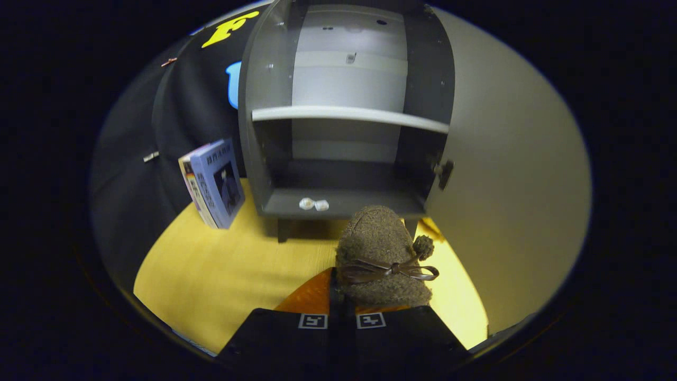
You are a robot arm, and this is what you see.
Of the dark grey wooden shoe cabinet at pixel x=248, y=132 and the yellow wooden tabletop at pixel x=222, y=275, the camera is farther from the yellow wooden tabletop.
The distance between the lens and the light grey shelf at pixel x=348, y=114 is 23 centimetres.
